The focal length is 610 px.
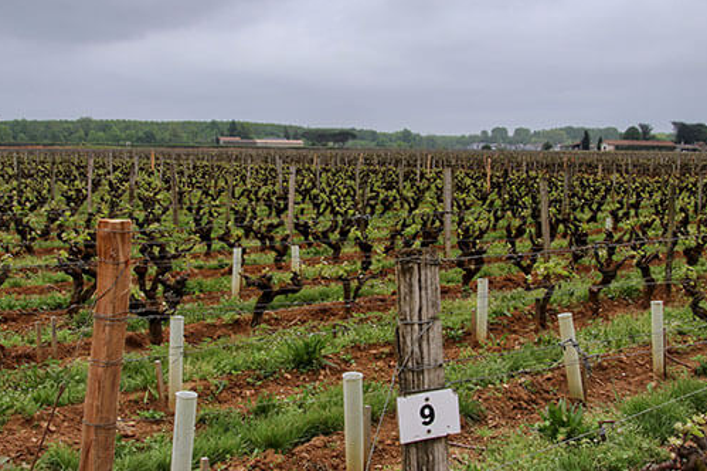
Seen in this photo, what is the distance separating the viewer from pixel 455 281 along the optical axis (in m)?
11.6

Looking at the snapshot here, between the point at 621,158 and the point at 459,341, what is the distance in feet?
175

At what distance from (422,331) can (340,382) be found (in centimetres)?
401

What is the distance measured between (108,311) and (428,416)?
66.9 inches

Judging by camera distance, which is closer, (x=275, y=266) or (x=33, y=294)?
(x=33, y=294)

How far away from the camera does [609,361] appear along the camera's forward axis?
702 cm

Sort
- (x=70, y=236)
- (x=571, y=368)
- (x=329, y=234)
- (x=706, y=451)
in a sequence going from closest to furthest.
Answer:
(x=706, y=451) → (x=571, y=368) → (x=70, y=236) → (x=329, y=234)

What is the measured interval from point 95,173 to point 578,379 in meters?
29.6

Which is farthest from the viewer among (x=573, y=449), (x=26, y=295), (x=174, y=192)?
(x=174, y=192)

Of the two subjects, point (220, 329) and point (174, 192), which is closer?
point (220, 329)

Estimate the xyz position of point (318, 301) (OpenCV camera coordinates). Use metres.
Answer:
(-0.57, 1.05, 9.85)

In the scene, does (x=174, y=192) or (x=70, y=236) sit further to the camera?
(x=174, y=192)

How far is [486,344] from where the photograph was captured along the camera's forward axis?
7783 millimetres

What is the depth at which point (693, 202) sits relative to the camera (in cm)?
2041

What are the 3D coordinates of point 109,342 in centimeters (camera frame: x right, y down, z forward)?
(-125, 55, 315)

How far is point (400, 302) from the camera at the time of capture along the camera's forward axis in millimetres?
2714

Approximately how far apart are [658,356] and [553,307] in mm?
3056

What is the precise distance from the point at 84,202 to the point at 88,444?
2106cm

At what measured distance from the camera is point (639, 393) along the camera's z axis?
20.0 ft

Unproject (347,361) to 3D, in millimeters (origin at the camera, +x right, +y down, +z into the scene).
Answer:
(-68, 1432, 7132)

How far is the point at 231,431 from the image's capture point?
520cm

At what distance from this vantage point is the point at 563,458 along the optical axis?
452 centimetres

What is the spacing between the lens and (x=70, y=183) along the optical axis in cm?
2442
